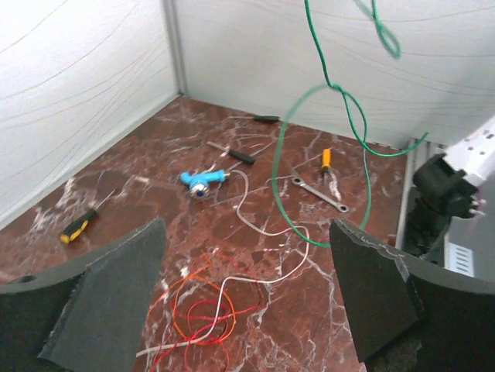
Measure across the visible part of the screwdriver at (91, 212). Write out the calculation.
Physical size: about 15.1 cm
Edge pixels: (62, 241), (114, 190)
Apparent size = sqrt((114 - 62)^2 + (241 - 190)^2) = 73 px
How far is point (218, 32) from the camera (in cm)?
84.4
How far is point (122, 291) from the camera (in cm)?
10.0
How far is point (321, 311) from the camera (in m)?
0.469
